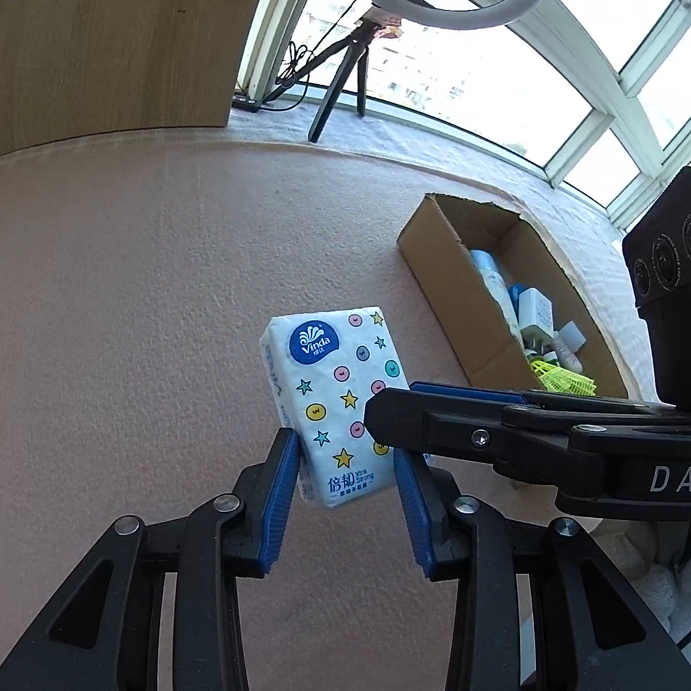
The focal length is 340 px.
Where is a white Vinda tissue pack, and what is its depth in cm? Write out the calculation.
Pixel: (337, 399)
Opposite edges: (317, 312), (371, 493)
Apparent span = sqrt((371 - 317)**2 + (493 - 312)**2) = 189 px
Actual span ~ 7.0 cm
Depth = focal length * actual span / apparent span = 340 * 7.0 / 189 = 12.6 cm
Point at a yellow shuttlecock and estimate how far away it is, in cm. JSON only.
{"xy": [560, 377], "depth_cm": 24.2}
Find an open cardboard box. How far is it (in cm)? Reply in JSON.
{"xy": [448, 272], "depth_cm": 26.7}
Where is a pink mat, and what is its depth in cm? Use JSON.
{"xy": [95, 331], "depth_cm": 17.4}
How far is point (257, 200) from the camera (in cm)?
28.5
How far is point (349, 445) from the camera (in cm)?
11.8
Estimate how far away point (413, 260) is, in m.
0.305
